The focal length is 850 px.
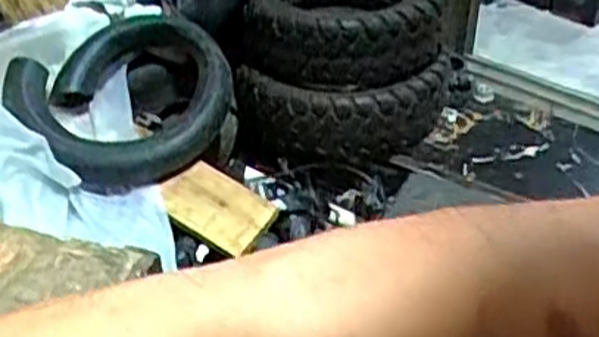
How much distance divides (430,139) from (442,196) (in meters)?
0.091

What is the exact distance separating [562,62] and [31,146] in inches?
30.74

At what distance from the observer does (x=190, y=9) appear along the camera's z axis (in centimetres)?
98.6

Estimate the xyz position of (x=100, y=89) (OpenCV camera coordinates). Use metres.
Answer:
(-0.219, -0.088, 0.956)

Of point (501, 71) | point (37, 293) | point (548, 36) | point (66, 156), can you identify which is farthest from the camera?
point (548, 36)

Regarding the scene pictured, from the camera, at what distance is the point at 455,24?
3.409 ft

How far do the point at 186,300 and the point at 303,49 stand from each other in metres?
0.815

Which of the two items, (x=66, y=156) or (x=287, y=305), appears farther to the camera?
(x=66, y=156)

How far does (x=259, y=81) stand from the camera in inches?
39.40

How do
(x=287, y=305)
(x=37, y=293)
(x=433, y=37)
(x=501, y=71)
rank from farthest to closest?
(x=501, y=71) → (x=433, y=37) → (x=37, y=293) → (x=287, y=305)

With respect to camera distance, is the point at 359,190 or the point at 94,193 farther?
the point at 359,190

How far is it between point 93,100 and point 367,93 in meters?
0.303

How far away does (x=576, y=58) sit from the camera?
4.172 ft

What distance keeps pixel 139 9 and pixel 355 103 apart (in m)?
0.276

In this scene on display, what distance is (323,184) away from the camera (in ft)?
3.440

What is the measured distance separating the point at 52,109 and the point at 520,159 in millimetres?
549

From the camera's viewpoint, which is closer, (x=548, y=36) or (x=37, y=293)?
(x=37, y=293)

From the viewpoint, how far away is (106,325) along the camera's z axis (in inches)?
5.81

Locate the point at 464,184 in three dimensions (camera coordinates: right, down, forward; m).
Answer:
(0.195, 0.019, 1.005)

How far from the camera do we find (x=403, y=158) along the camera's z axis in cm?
103.0

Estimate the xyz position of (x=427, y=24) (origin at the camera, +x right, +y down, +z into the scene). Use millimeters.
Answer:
(148, -167, 986)

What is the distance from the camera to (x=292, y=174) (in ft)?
3.431

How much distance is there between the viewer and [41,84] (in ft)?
3.049
